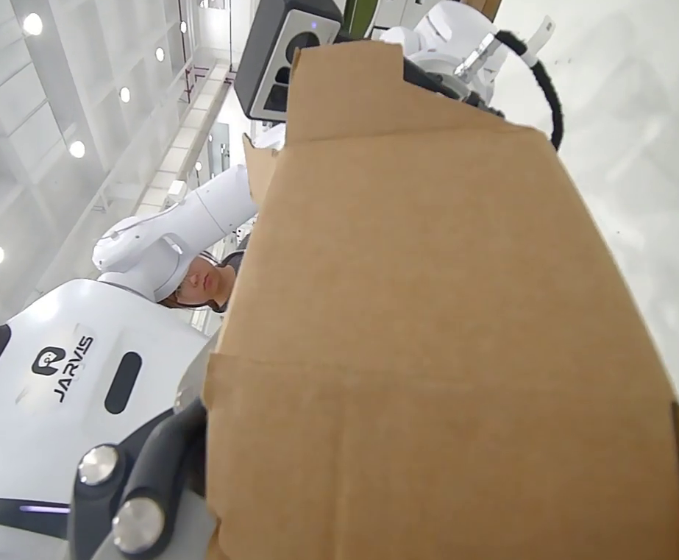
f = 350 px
Question: What's the spatial distance between the point at <106, 9> and the carton @ <439, 367>? [metres] Return JSON.
Answer: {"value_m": 6.613}

Question: depth of the carton @ <439, 367>
[metres] Return JSON.
Answer: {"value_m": 0.064}

Question: please estimate depth for the point at <249, 501>
[metres] Return JSON.
Answer: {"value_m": 0.052}

